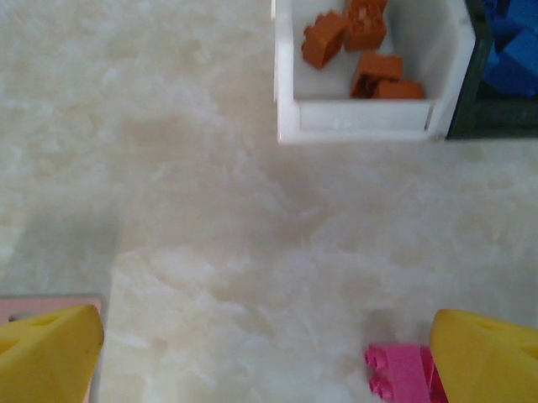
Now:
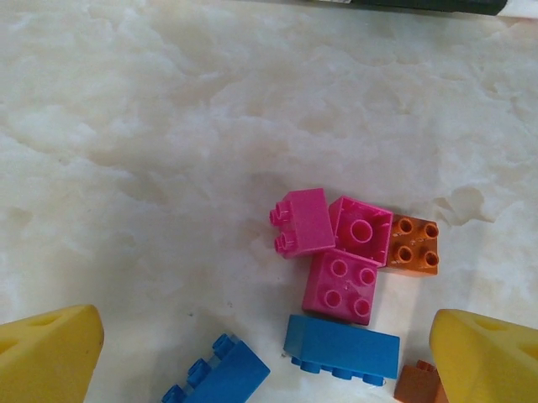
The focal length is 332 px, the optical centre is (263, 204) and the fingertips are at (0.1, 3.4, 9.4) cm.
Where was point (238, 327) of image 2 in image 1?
out of view
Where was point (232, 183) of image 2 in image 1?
[330, 318]
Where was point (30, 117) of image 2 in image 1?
[167, 257]
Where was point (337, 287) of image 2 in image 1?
out of view
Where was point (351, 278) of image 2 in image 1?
out of view
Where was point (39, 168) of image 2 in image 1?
[173, 302]
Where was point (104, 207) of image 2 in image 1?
[223, 339]
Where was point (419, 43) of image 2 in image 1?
[512, 165]
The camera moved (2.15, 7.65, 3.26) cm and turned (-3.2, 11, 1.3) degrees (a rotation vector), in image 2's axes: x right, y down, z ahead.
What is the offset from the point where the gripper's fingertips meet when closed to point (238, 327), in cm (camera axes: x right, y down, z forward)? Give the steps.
In image 1: out of view, so can't triangulate
Depth ≈ 17.6 cm
Right of the camera = (x - centre x) * depth / focal length = (238 - 263) * 17.6 / 332 = -1.3 cm
Down from the camera = (y - centre y) * depth / focal length = (327 - 204) * 17.6 / 332 = 6.5 cm
From the fingertips = (right, down, depth) - fingertips = (-1.3, 6.5, 17.6) - (0.1, 3.4, 9.4) = (-1.4, 3.1, 8.2) cm
If I closed now, would that point be between the fingertips? no
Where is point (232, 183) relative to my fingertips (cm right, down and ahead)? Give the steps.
In image 1: (330, 318)
Lens distortion: small
Corrected for the turn = (330, 318) rotated by (3.2, -11, -1.3) degrees = (267, 295)
Disparity in y = 295 - 183 = 112 px
Pixels from centre = 295 - 204 = 91 px
Depth = (focal length * move down - pixels from centre * move ahead) / disparity = (332 * 7.65 - 91 * 3.26) / 112 = (2539.8 - 296.66) / 112 = 2243.14 / 112 = 20.0 cm
Right of the camera = (x - centre x) * depth / focal length = (232 - 263) * 20.0 / 332 = -1.9 cm
Down from the camera = (y - centre y) * depth / focal length = (183 - 204) * 20.0 / 332 = -1.3 cm
From the fingertips = (right, down, depth) - fingertips = (-1.9, -1.3, 20.0) - (0.1, 3.4, 9.4) = (-2.0, -4.7, 10.6) cm
If I closed now, would that point be between the fingertips? no
